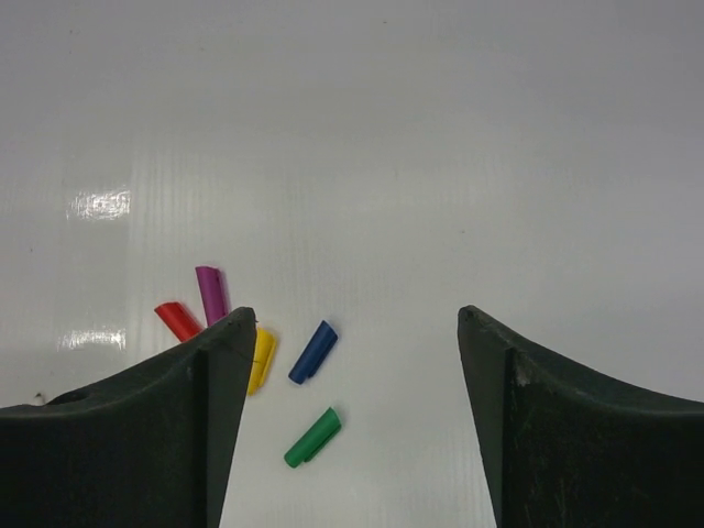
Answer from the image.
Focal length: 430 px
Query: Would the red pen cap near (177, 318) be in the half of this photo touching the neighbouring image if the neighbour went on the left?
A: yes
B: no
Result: A
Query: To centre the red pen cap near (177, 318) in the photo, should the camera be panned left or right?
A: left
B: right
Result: A
